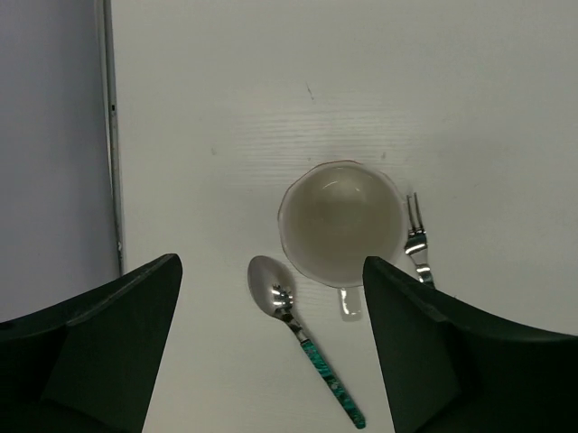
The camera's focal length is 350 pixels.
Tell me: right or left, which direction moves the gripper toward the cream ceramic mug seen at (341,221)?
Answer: right
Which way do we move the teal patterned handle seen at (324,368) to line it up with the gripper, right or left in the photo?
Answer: left
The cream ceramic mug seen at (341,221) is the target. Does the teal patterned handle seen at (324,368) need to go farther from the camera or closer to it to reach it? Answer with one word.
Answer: closer
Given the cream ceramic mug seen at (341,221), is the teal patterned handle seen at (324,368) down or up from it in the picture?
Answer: down
